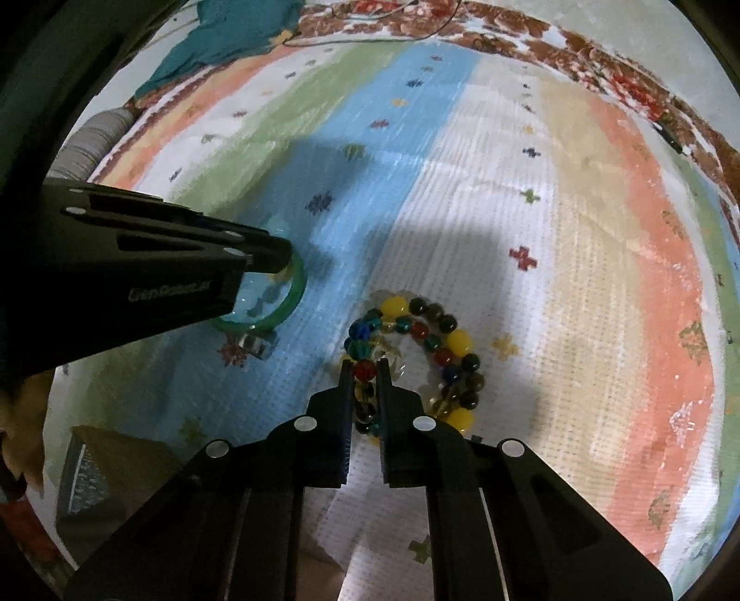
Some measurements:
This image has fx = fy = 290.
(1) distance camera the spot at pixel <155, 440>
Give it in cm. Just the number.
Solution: 12.8
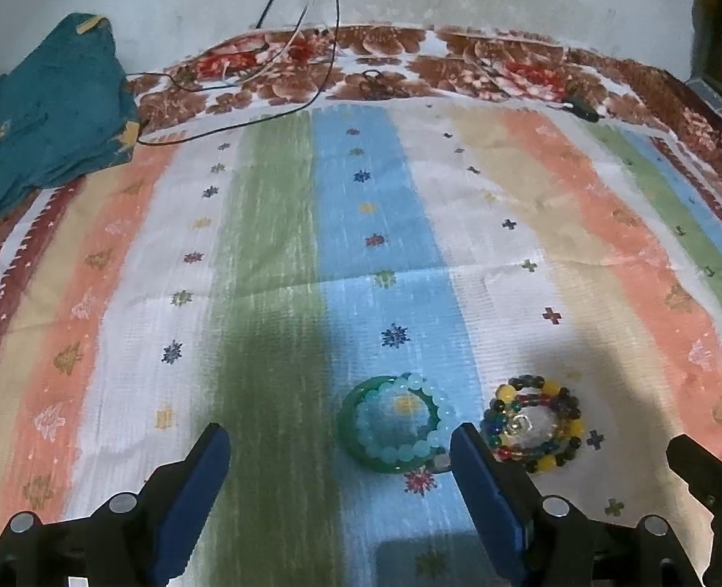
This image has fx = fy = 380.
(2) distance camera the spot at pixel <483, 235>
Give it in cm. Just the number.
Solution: 37.6
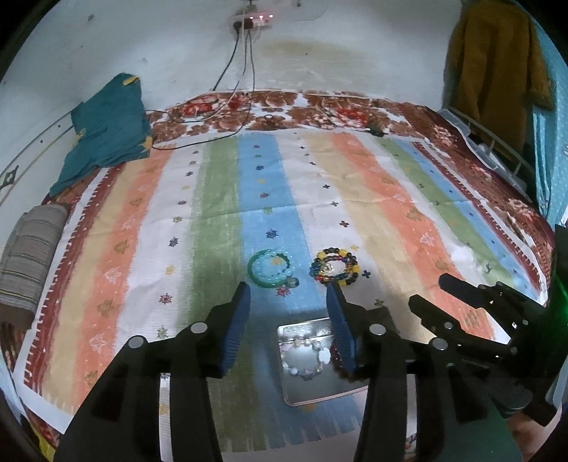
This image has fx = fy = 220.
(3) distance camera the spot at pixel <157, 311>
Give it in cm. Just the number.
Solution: 27.6
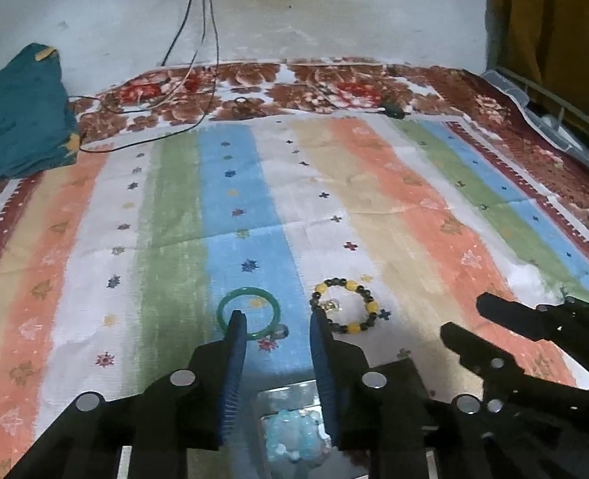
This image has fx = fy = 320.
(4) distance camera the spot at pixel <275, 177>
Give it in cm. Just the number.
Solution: 56.2
